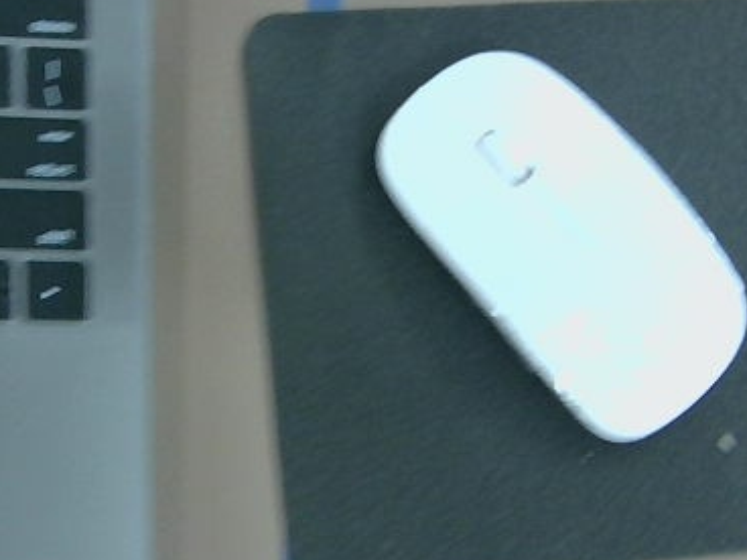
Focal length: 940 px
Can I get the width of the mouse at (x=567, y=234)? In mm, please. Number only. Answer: 62
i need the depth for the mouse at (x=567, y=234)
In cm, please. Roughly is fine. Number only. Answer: 26
